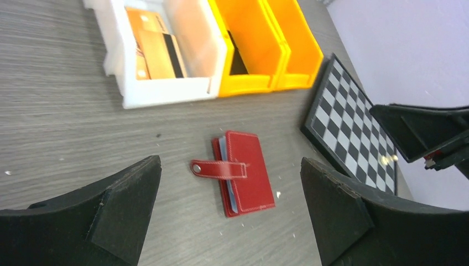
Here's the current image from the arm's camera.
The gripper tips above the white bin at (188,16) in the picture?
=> no
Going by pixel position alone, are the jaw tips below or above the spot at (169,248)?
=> above
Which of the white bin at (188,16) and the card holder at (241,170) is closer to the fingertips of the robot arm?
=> card holder
